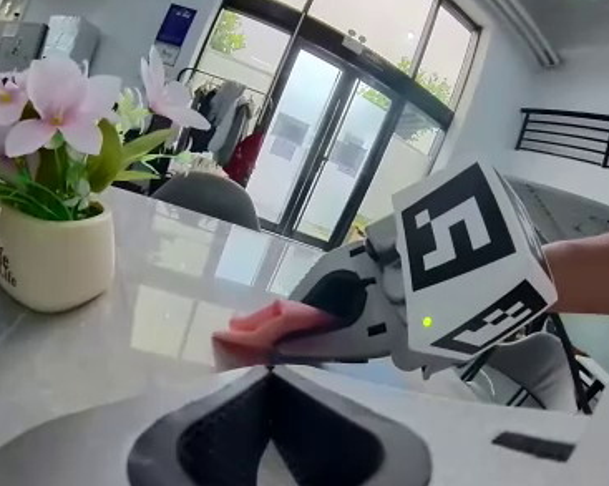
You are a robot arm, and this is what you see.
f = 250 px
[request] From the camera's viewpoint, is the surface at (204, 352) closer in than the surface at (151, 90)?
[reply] No.
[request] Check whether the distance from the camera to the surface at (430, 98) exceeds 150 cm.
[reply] Yes.
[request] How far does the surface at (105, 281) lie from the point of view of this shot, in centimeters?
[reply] 19
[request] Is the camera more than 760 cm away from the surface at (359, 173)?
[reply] No.
